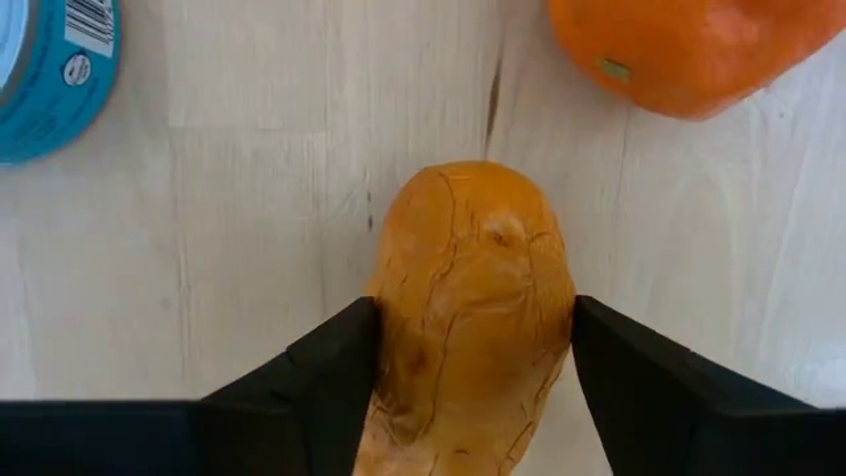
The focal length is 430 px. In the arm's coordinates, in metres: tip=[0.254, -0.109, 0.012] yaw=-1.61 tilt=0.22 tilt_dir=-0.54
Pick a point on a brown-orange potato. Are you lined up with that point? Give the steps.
Brown-orange potato: at (471, 311)
Spot straight below the gripper: (466, 317)
Error right in the picture ~ -0.003 m
Error up in the picture ~ 0.009 m
Picture right, in the arm's axes = (cos(yaw), sin(yaw)) = (cos(-1.61), sin(-1.61)) = (-0.039, -0.999)
Picture up, in the arm's axes = (-sin(yaw), cos(yaw)) = (0.999, -0.039)
Move = error right * picture right + error up * picture up = -0.003 * (-0.039, -0.999) + 0.009 * (0.999, -0.039) = (0.009, 0.003) m
Target = tip + move = (0.254, -0.109) + (0.009, 0.003) = (0.263, -0.106) m
Length of the move = sqrt(0.009**2 + 0.003**2) = 0.009 m
Lined up (within 0.02 m)? 0.009 < 0.02, so yes
